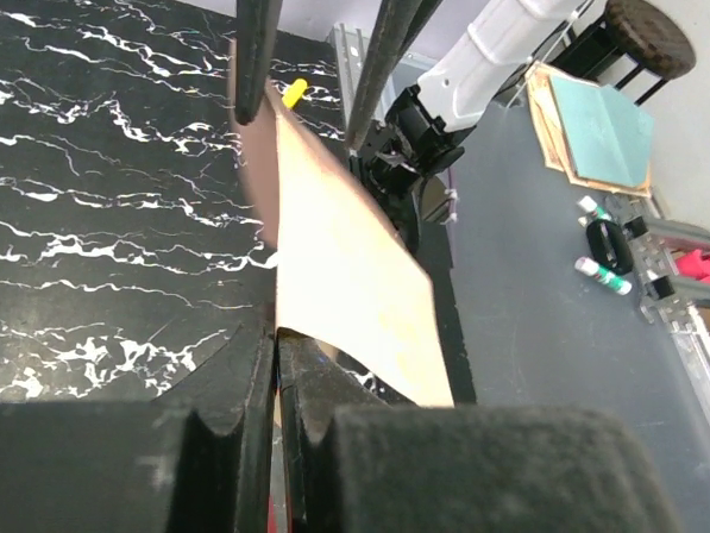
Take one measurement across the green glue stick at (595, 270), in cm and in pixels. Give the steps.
True size ≈ 9.3 cm
Endpoints: (577, 260), (631, 291)
Size in pixels = √((631 - 577)² + (291 - 260)²) = 62 px
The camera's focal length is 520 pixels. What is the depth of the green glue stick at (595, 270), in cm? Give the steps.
Distance from the camera = focal length · true size / size in pixels = 520 · 9.3 / 62 = 78.0 cm
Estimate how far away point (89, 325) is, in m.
0.448
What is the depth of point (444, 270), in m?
0.632
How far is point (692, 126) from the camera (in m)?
2.031
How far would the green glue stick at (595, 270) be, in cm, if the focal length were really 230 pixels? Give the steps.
Distance from the camera = focal length · true size / size in pixels = 230 · 9.3 / 62 = 34.5 cm
